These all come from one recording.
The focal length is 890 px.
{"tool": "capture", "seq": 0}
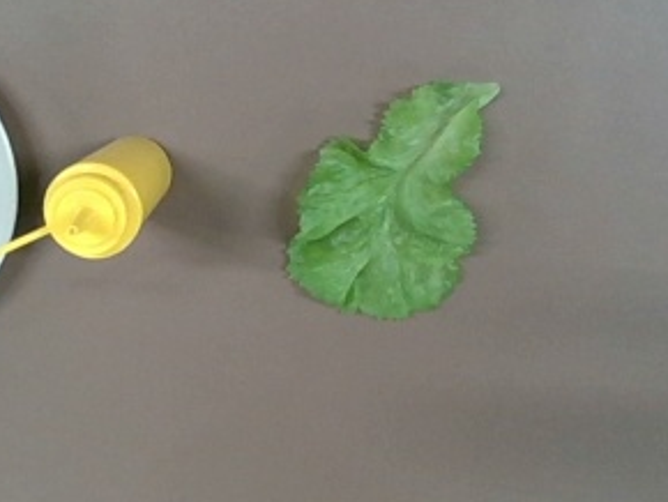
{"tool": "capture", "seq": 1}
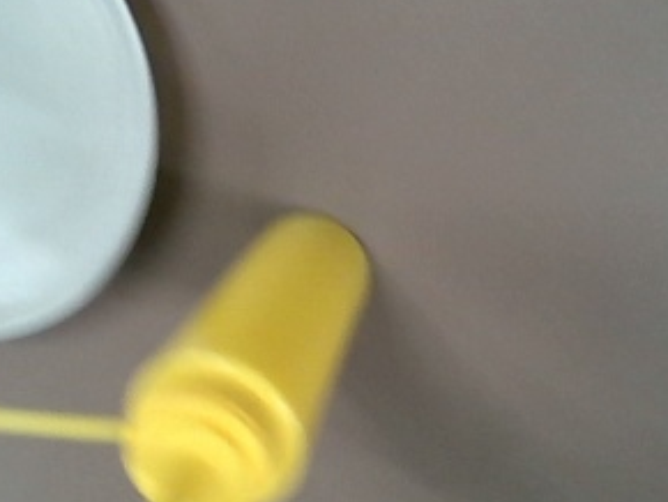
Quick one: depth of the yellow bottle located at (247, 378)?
23.4cm
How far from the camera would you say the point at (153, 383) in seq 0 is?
59.5cm
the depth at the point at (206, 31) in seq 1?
34.3cm
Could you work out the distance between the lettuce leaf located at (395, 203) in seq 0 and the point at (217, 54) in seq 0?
14.5cm
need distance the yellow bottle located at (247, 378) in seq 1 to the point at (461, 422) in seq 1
16.6cm
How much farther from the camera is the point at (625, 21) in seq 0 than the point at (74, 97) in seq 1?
20.4cm
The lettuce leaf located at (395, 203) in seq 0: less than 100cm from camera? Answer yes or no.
yes
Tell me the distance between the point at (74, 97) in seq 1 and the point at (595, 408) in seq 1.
24.4cm
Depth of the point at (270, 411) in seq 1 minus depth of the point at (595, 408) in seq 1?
-13.2cm
